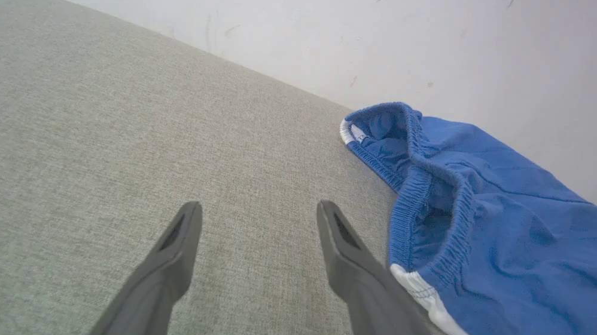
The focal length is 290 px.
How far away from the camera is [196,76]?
283 mm

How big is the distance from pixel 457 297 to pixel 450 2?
0.45 m

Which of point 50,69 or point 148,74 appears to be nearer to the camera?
point 50,69

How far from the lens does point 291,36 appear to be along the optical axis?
0.49 metres

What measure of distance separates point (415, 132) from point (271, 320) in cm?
17.0

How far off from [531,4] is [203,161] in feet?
1.79

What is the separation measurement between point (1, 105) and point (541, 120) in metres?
0.77

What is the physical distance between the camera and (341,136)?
29.1 cm

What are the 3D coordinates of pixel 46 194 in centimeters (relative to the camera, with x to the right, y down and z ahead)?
(-12.4, 1.4, 13.3)

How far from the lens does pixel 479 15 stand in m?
0.47

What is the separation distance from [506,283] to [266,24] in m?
0.45

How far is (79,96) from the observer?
19.1 centimetres

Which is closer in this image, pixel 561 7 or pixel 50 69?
pixel 50 69

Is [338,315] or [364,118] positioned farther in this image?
[364,118]

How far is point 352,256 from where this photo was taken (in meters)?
0.08

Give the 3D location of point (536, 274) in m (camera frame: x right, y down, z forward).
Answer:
(0.164, 0.074, 0.212)

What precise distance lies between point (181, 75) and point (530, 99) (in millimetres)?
601

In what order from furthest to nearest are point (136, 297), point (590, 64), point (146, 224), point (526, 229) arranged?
point (590, 64) > point (526, 229) > point (146, 224) > point (136, 297)

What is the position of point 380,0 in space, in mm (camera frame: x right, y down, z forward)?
(123, -253, 452)

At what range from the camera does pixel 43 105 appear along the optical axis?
0.17 metres

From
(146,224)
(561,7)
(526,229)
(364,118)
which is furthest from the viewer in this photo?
(561,7)

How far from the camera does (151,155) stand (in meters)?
0.18

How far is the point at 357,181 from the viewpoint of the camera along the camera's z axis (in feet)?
0.81
